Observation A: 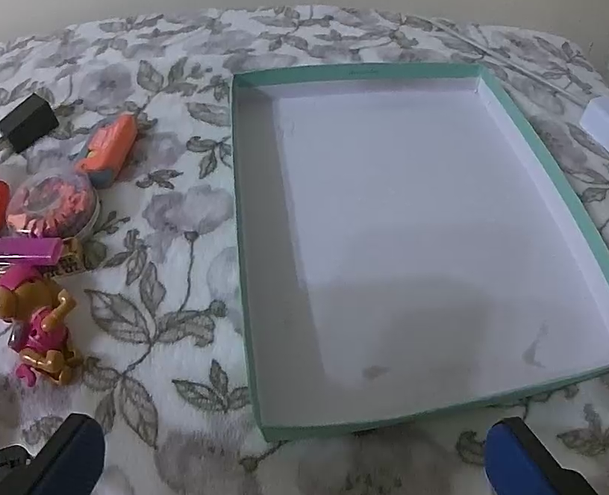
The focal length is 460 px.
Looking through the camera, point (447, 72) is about 40 cm away.
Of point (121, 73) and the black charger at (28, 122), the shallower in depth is the black charger at (28, 122).
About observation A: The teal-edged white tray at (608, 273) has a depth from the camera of 26 cm.
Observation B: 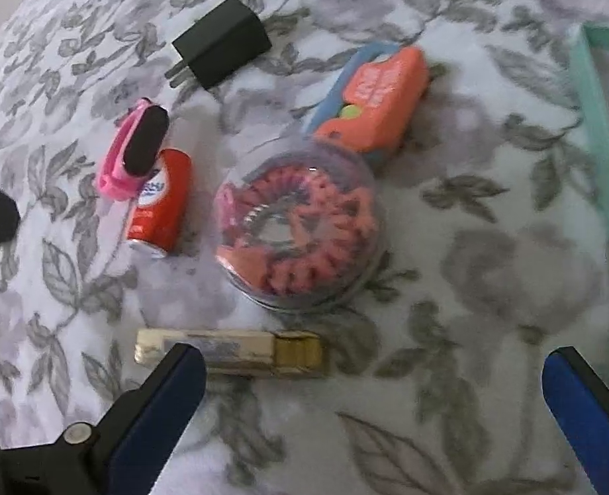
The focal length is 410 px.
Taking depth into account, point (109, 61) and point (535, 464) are 40 cm apart.
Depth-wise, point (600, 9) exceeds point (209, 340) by 3 cm.
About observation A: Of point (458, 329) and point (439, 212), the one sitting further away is point (439, 212).
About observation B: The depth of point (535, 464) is 12 cm.
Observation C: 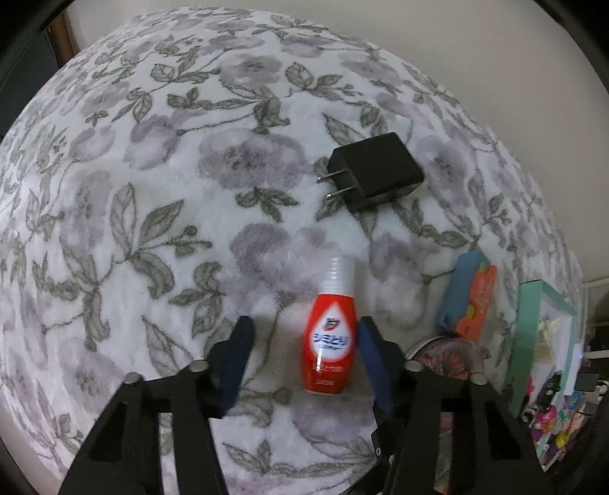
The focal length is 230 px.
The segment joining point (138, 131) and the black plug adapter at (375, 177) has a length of 19 cm.
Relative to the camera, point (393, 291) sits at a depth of 15 cm.
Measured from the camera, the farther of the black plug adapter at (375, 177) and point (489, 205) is point (489, 205).
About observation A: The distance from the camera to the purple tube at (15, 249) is 27 cm.
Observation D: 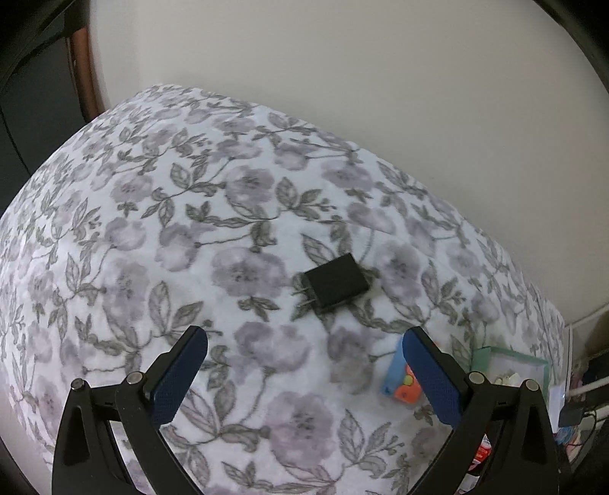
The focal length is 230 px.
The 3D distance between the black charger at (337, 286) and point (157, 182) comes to 27 cm.
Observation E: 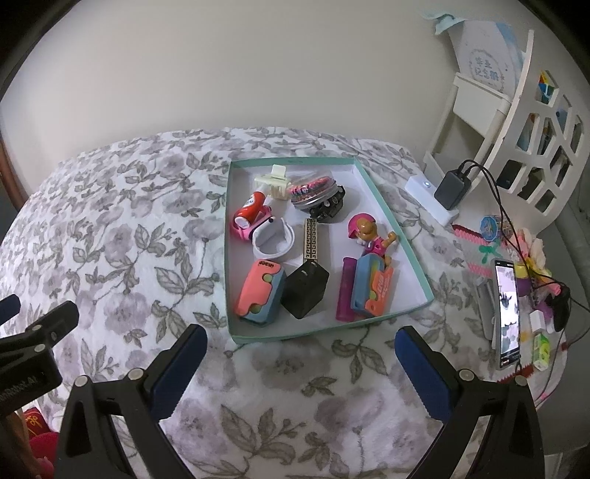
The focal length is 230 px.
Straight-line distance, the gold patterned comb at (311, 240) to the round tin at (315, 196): 6 cm.
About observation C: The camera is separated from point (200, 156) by 14 cm.
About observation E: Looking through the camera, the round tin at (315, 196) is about 29 cm away.
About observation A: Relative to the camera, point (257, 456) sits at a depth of 22 cm.
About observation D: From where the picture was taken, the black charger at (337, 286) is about 21 cm away.
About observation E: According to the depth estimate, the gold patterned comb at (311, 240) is 28 cm from the camera.
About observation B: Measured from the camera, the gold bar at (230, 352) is 15 cm away.
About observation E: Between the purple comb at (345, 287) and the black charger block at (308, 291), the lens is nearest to the black charger block.
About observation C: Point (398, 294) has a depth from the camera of 15 cm.
